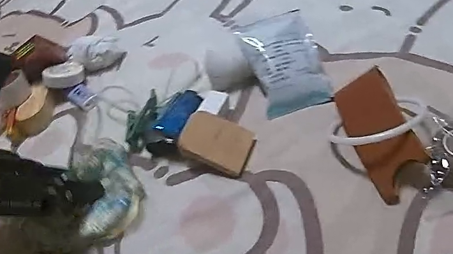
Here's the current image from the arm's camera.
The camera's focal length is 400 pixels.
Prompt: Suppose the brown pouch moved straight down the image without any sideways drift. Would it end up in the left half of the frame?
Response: no

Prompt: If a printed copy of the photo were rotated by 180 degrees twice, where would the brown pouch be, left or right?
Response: right

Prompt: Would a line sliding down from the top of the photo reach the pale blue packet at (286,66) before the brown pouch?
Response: yes

